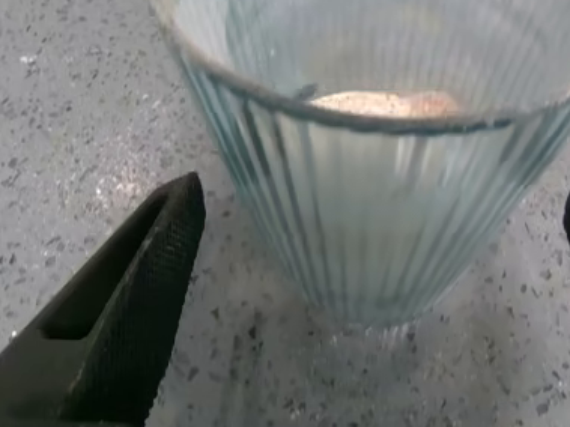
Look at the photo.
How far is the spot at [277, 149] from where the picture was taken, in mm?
72 mm

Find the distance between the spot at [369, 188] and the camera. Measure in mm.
74 mm

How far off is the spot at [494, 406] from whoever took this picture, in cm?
13.9 cm

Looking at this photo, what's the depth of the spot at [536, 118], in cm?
6.0 cm

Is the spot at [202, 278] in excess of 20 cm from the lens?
No

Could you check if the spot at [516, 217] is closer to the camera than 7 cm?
No

